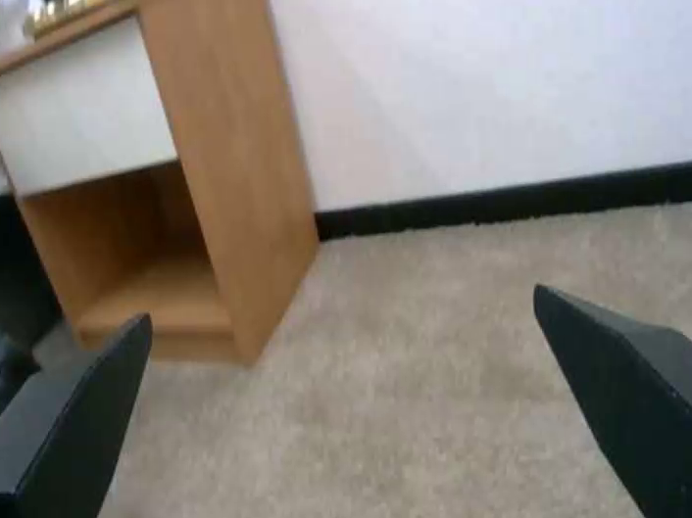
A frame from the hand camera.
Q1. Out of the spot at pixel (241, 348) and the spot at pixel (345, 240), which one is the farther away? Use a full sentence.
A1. Ranking the spot at pixel (241, 348) and the spot at pixel (345, 240) by depth, the farther comes out as the spot at pixel (345, 240).

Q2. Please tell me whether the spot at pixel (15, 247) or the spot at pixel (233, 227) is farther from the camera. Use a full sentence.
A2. Of the spot at pixel (15, 247) and the spot at pixel (233, 227), the one with the larger depth is the spot at pixel (15, 247).

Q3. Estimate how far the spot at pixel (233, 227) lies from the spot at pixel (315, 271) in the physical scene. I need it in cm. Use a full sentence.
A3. The spot at pixel (315, 271) and the spot at pixel (233, 227) sit about 22.6 centimeters from each other.

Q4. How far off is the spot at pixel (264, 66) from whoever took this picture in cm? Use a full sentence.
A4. Looking through the camera, the spot at pixel (264, 66) is about 81.7 centimeters away.

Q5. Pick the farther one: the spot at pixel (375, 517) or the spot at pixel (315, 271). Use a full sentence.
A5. Depth comparison of the spot at pixel (375, 517) and the spot at pixel (315, 271): the farther is the spot at pixel (315, 271).

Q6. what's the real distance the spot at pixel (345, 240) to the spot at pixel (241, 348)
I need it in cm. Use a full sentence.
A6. Measured point to point, the spot at pixel (345, 240) and the spot at pixel (241, 348) are 31.3 centimeters apart.

